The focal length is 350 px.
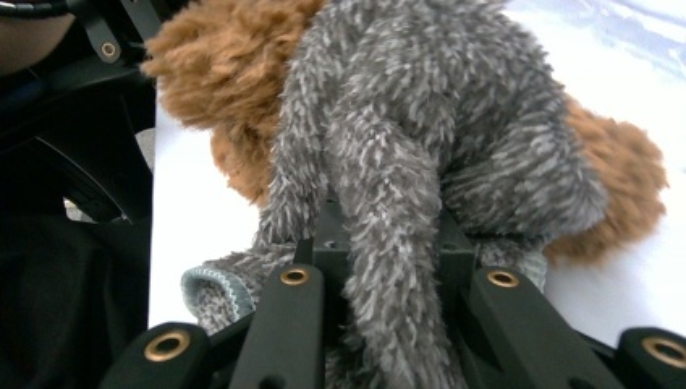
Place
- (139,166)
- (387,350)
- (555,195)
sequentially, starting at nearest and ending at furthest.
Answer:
(387,350), (555,195), (139,166)

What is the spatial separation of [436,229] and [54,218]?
41.6 centimetres

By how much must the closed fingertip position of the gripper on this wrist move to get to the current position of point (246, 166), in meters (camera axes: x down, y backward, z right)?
(-0.019, -0.041, -0.051)

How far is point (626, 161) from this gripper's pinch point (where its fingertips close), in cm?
12.1

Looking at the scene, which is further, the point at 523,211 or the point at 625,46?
the point at 625,46

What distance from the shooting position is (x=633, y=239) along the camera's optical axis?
0.487 feet

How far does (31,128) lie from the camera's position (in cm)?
38.9

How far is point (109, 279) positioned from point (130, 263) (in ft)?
0.129

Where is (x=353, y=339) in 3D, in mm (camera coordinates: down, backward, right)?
(29, -71, 2)

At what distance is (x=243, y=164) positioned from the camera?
152 mm

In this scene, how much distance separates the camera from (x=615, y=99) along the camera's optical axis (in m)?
0.209

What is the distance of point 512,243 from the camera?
94mm

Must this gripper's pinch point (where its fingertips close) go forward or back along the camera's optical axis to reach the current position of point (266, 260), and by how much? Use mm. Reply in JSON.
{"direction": "back", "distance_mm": 19}

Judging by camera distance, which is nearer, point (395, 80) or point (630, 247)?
point (395, 80)

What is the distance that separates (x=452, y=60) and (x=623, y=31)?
24.7cm

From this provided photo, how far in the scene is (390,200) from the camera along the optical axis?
0.073 meters

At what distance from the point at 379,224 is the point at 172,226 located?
22.4cm

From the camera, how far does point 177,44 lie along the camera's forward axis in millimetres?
129

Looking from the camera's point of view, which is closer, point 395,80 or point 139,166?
point 395,80

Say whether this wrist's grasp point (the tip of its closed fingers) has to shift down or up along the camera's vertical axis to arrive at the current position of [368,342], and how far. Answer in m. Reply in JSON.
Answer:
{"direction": "down", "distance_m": 0.021}

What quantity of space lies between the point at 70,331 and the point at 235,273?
0.246 m

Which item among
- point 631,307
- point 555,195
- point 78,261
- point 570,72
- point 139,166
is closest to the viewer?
point 555,195

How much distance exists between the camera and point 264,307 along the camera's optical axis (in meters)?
0.062

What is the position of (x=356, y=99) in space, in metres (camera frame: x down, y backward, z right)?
(-0.022, -0.083, 0.003)

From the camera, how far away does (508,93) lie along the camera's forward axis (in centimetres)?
8.4

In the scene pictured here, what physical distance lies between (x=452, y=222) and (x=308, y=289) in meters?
0.041

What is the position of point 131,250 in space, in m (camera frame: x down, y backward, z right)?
(0.056, -0.348, -0.210)
